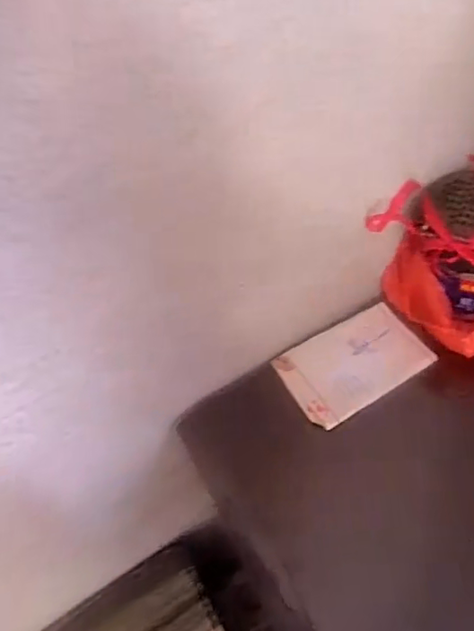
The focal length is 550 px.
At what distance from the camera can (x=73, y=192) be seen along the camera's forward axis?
1.670 feet

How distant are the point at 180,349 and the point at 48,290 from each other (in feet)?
0.618

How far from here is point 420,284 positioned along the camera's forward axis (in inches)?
28.40

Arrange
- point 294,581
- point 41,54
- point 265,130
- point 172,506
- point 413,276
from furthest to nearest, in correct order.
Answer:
1. point 172,506
2. point 413,276
3. point 294,581
4. point 265,130
5. point 41,54

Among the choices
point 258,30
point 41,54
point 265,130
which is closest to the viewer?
point 41,54

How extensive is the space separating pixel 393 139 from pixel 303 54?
194 millimetres

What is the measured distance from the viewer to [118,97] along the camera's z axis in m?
0.475

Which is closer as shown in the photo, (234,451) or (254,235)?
(254,235)

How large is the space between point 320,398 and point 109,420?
260mm

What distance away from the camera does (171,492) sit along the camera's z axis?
0.965m

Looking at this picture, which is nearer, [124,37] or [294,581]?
[124,37]

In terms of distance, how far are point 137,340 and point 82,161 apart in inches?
9.03

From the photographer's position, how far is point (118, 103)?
47.8 centimetres

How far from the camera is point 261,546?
70.7 cm

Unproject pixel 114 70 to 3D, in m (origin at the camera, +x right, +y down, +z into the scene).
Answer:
(-0.094, -0.202, 0.458)

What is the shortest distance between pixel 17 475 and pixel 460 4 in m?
0.750

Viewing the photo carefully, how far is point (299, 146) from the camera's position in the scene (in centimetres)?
57.8

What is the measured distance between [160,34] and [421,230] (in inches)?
15.49

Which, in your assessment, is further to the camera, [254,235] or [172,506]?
[172,506]

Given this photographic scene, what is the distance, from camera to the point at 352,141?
0.620 m

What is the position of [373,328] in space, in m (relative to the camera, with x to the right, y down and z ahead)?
(0.203, 0.016, 0.777)

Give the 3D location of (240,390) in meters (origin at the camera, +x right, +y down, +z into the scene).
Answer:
(0.013, 0.094, 0.753)

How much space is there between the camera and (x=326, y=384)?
2.422ft
